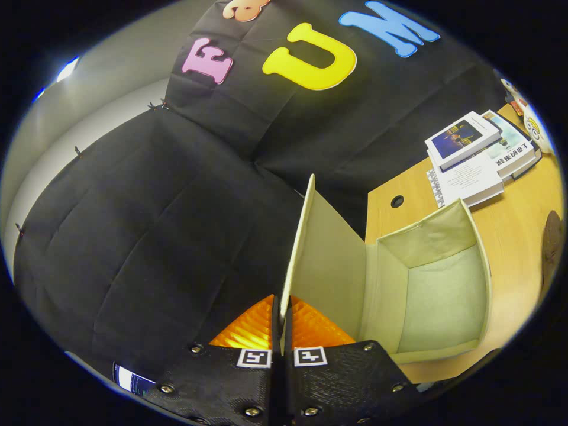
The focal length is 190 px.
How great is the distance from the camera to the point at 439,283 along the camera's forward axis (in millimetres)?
293

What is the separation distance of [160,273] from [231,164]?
2.049 ft

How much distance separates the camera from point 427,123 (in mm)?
497

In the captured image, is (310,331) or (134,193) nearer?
(310,331)

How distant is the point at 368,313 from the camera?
255mm

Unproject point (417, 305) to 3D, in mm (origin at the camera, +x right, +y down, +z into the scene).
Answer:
(300, 233, 309)

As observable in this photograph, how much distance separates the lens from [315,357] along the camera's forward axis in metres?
0.059

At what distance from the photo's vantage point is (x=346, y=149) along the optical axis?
75.0 centimetres

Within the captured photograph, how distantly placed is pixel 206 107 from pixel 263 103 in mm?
327

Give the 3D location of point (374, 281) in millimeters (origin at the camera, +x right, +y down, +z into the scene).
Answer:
(159, 136, 292)

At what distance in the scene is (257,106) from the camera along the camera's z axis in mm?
723

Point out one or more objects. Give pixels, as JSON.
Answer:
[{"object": "storage box", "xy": [439, 284]}, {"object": "wooden table", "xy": [513, 231]}]

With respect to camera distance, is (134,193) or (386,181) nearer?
(134,193)

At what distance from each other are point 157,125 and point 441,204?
48.65 inches

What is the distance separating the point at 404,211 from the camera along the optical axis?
548 millimetres

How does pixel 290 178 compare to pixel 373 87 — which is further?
pixel 290 178

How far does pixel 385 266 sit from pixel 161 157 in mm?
908

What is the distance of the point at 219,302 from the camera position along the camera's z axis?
1.926 feet
